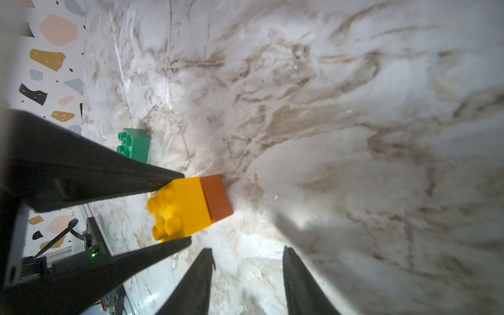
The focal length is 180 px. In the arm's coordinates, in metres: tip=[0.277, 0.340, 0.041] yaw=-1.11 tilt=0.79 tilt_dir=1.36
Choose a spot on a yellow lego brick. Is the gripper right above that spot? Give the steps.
Yellow lego brick: at (177, 205)
Spot straight below the gripper: (272, 240)
Offset right in the image ≈ -0.040 m
Offset up in the image ≈ 0.023 m
Image right, in the arm's axes = (cos(yaw), sin(yaw)) = (cos(-1.11), sin(-1.11)) = (0.445, -0.896)
Image up, in the arm's axes = (-sin(yaw), cos(yaw)) = (0.896, 0.445)
Move = offset right × image right + offset up × image up = -0.040 × (0.445, -0.896) + 0.023 × (0.896, 0.445) = (0.003, 0.046) m
Goal = tip + move = (0.277, 0.340) + (0.003, 0.046) = (0.280, 0.386) m
Distance to move = √(0.003² + 0.046²) = 0.046 m
Lined up (within 0.02 m)? 0.046 ≥ 0.02, so no
